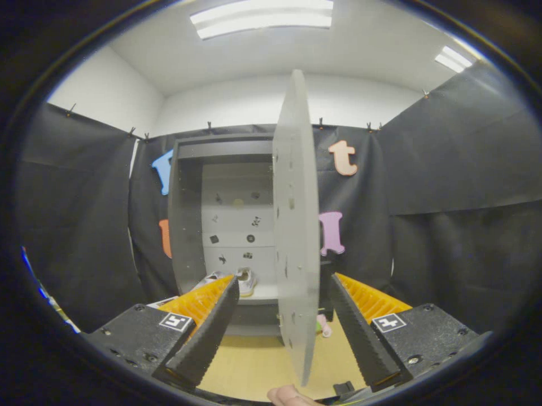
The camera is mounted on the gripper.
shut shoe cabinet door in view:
No
the surface at (271, 73) distance to camera (cm):
152.7
depth difference (the surface at (227, 250) farther than the grey shoe cabinet at (187, 225)) (cm):
15.3
further back: the surface at (344, 133) or the surface at (257, 238):
surface at (344, 133)
